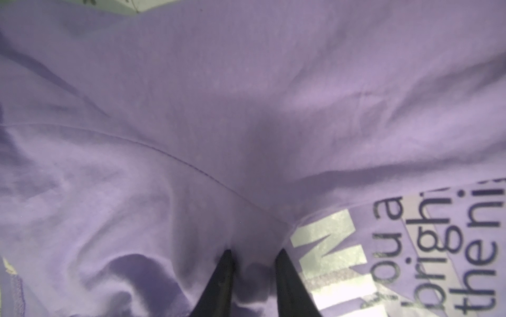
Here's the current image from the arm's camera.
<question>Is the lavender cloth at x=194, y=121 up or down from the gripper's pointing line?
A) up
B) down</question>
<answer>A)</answer>
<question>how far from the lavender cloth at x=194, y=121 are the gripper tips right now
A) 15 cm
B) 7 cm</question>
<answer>B)</answer>
